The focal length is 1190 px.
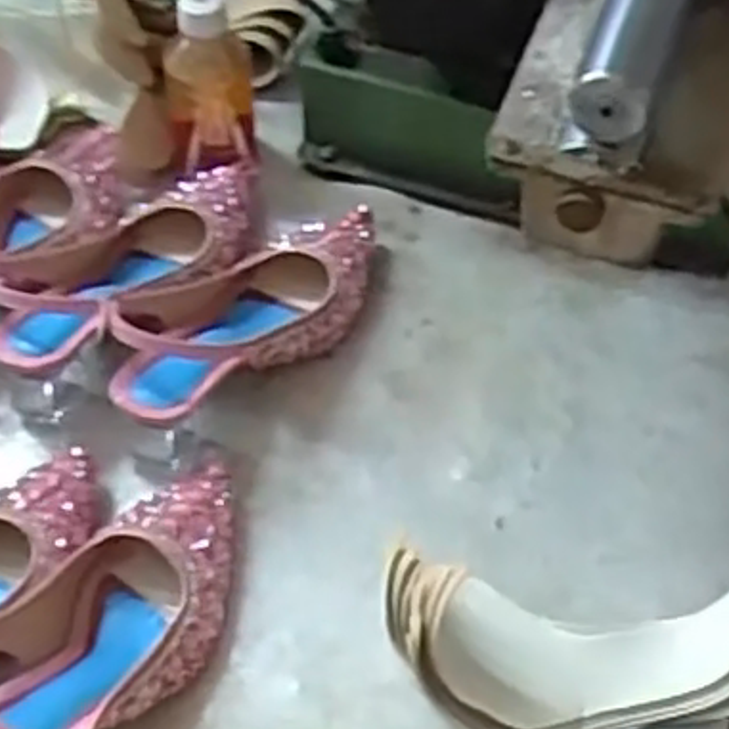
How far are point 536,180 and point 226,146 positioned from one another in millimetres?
335

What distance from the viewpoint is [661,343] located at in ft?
2.494

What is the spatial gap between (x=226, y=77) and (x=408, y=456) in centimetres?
28.1

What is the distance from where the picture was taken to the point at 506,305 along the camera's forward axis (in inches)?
30.37

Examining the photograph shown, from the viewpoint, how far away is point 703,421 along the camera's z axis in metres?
0.724

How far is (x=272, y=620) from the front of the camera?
639mm

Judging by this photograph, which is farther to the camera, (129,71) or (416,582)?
(129,71)

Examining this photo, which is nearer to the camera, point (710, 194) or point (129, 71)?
point (710, 194)

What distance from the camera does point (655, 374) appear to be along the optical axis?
74.8 centimetres

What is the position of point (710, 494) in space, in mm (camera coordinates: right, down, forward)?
(201, 75, 686)

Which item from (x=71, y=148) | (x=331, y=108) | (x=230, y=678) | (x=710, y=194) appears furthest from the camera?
(x=331, y=108)

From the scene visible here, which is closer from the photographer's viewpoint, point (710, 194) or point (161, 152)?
point (710, 194)

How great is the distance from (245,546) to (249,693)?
0.088 metres

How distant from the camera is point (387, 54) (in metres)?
0.791

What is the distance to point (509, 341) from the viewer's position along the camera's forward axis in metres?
0.758

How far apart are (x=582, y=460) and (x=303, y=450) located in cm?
16.7

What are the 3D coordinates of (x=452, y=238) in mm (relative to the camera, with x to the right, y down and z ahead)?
(60, -86, 825)

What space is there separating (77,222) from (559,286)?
321 mm

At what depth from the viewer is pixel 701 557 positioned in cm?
65.8

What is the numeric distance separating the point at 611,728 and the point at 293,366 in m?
0.288

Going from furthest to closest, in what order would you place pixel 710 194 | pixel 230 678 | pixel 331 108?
pixel 331 108 → pixel 230 678 → pixel 710 194

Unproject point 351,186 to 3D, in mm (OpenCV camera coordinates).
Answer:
(-9, -124, 842)

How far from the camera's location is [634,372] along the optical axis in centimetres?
74.6
